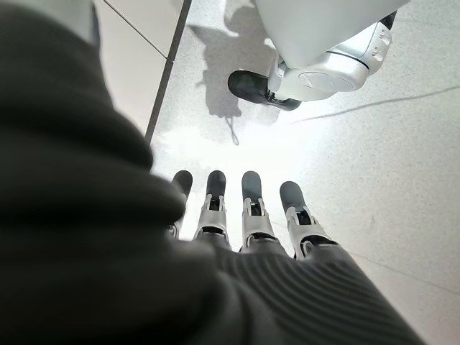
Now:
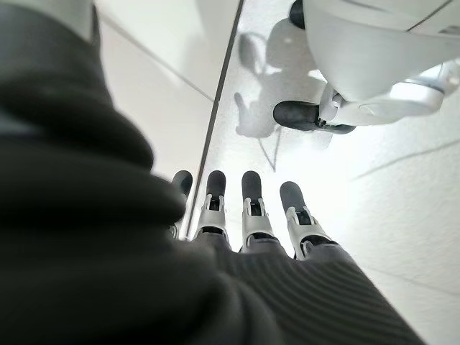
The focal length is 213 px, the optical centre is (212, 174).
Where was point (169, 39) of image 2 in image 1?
out of view
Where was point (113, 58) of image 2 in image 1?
out of view
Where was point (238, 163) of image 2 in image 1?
[190, 130]
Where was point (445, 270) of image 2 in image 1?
[355, 234]
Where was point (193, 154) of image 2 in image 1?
[141, 114]
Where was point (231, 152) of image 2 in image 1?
[183, 117]
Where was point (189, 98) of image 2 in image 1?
[136, 48]
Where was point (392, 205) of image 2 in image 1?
[320, 178]
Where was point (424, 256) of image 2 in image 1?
[339, 222]
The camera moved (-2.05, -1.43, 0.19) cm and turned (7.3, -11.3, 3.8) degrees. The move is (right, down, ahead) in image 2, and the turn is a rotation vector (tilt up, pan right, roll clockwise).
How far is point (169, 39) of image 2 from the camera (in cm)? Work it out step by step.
Same point in image 1: out of view, so can't triangulate
Estimated depth ≈ 30.3 cm
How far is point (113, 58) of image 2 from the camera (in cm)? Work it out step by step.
Same point in image 1: out of view, so can't triangulate
Estimated depth ≈ 22.8 cm
